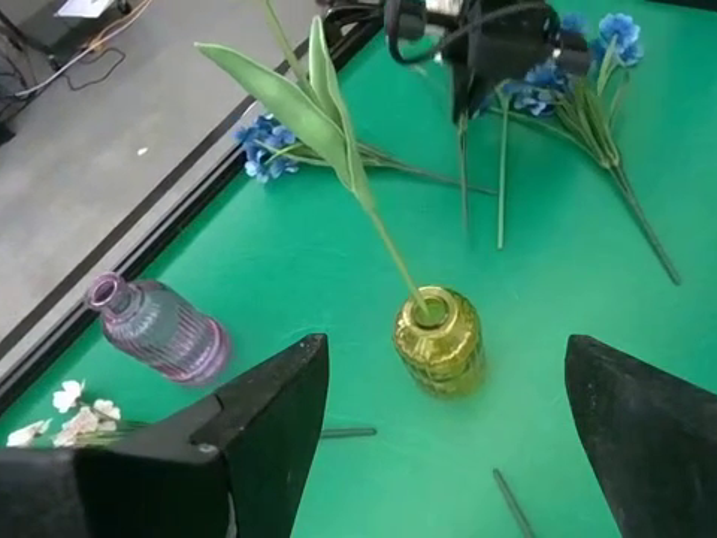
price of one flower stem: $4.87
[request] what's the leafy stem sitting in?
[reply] the yellow glass vase
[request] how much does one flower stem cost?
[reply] one flower stem costs $4.87.
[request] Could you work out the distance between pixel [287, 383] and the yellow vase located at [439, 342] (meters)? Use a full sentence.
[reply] The estimated distance from the yellow vase located at [439, 342] to pixel [287, 383] is 0.234 metres.
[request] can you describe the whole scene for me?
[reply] a green tabletop holds a shiny yellow vase with a leafy green stem in it, and a purplish ribbed glass vase off to the left. blue artificial-looking flowers lie near the back and some white ones are at the lower left. dark gripper fingers poke in from the bottom, another black robotic-looking device is at the top, and a grey floor with cables shows past the table edge.
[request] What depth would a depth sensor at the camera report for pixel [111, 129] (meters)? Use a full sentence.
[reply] The camera sees pixel [111, 129] at a depth of 2.173 metres.
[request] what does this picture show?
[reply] a robot gripper's view of a green table with two glass vases and some loose flowers and stems on it.
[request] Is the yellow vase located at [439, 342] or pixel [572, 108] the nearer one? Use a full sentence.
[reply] In the comparison between the yellow vase located at [439, 342] and pixel [572, 108], the closer to the camera is the yellow vase located at [439, 342].
